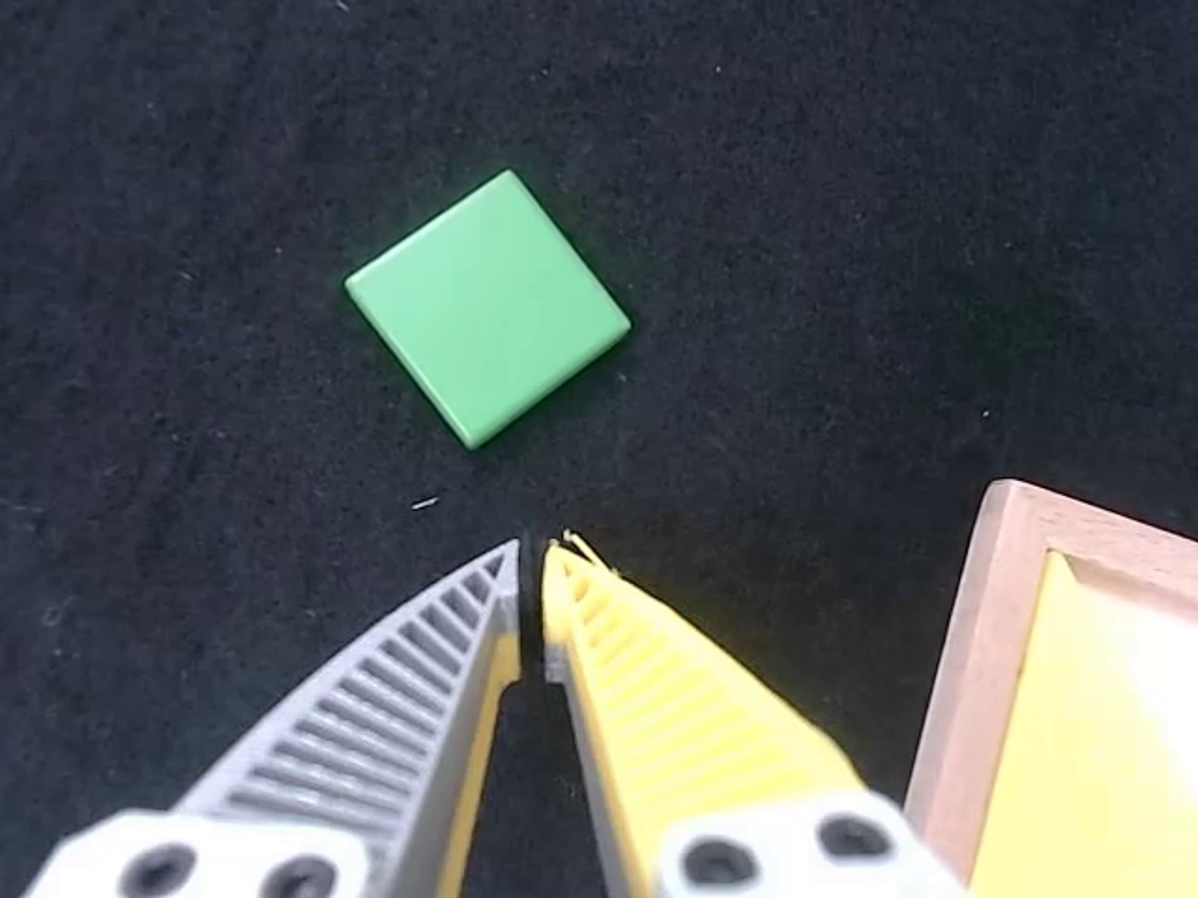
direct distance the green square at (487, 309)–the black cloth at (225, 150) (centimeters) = 5.5
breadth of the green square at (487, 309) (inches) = 1.4
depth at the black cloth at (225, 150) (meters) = 0.149
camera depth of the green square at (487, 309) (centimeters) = 14.4
